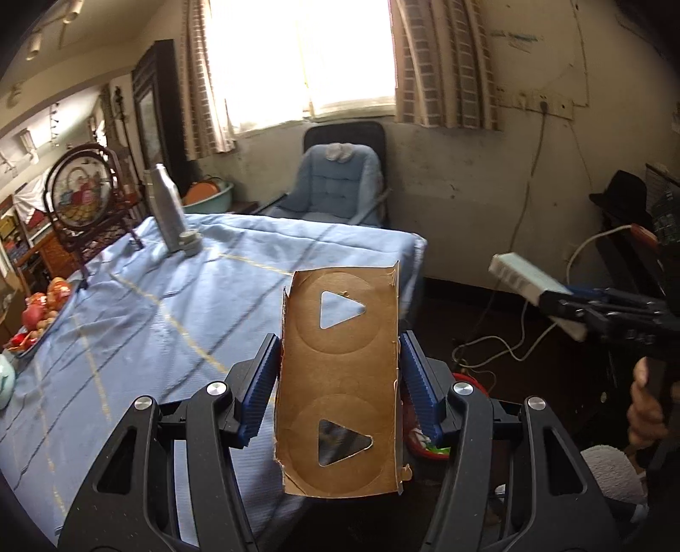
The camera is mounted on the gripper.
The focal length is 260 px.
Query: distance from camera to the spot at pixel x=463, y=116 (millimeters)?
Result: About 663 millimeters from the camera.
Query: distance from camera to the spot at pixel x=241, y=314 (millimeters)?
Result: About 289 millimeters from the camera.
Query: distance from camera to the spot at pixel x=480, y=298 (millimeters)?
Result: About 1179 millimeters from the camera.
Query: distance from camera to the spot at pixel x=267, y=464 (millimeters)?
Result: About 139 millimeters from the camera.
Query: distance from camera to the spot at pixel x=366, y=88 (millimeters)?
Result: About 882 millimeters from the camera.
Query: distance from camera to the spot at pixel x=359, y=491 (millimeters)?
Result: About 75 millimeters from the camera.
